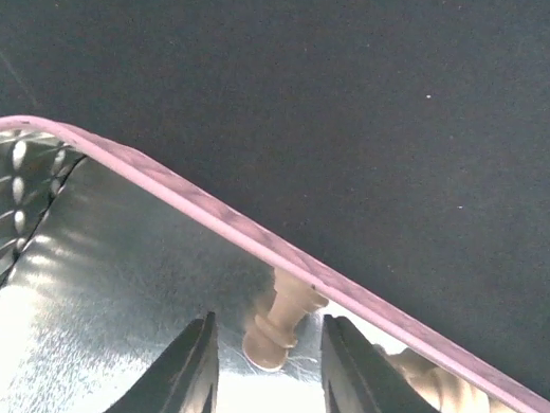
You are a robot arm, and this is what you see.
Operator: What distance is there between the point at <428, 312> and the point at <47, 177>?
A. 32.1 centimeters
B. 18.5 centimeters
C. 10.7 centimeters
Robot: C.
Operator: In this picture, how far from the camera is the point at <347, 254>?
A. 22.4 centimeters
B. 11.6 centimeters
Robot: B.
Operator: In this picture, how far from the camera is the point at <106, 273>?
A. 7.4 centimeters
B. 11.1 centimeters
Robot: B.
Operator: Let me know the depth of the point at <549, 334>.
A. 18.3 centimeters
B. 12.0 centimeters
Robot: B.
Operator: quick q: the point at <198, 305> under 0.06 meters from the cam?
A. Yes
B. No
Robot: B.
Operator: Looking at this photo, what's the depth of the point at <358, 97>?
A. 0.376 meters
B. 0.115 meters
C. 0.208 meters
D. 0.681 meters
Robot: B.
